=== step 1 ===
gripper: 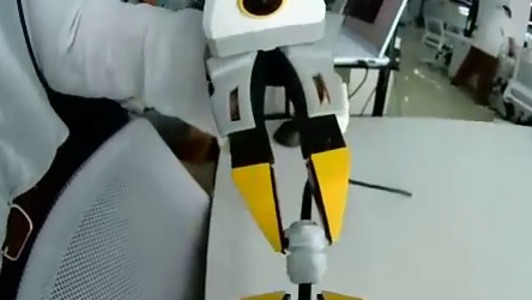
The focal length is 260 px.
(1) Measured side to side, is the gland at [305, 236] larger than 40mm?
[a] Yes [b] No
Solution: b
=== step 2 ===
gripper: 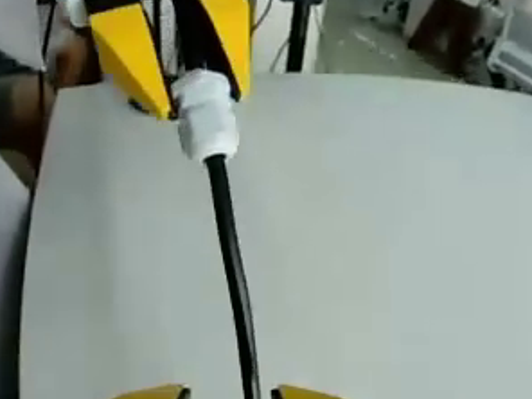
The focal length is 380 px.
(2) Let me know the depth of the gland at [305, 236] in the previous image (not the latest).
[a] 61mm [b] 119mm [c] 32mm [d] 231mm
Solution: b
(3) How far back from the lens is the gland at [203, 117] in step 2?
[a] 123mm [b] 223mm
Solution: a
